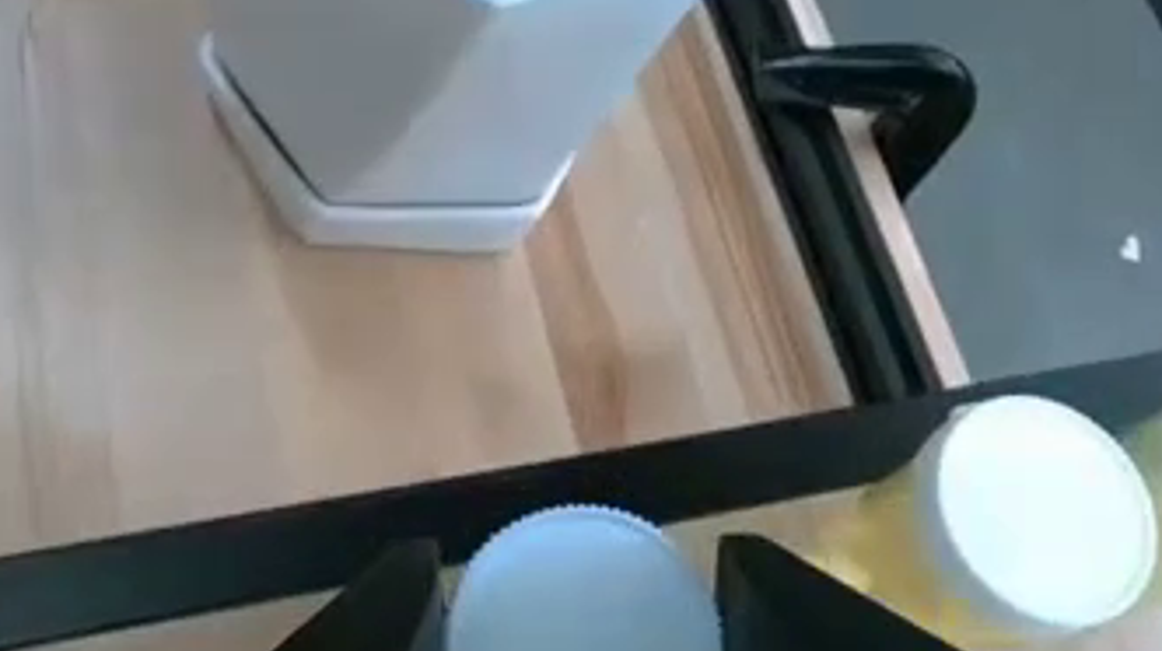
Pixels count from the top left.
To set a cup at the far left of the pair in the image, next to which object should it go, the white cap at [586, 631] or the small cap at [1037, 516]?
the white cap
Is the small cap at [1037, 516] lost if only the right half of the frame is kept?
no
